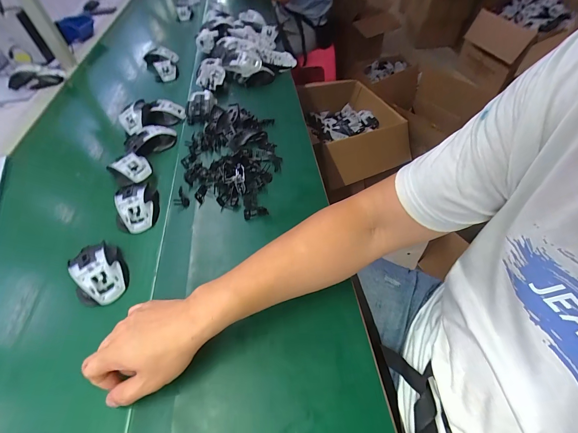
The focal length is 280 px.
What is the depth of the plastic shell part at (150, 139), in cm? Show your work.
Edge pixels: (124, 146), (176, 132)
True size: about 12.4 cm
Apparent size = sqrt((176 - 124)^2 + (146 - 132)^2) = 54 px
Depth = focal length * true size / apparent size = 280 * 12.4 / 54 = 64.3 cm
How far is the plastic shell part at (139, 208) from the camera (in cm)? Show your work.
Edge pixels: (137, 184), (137, 234)
True size: about 9.5 cm
Apparent size = 234 - 184 = 50 px
Depth = focal length * true size / apparent size = 280 * 9.5 / 50 = 53.2 cm
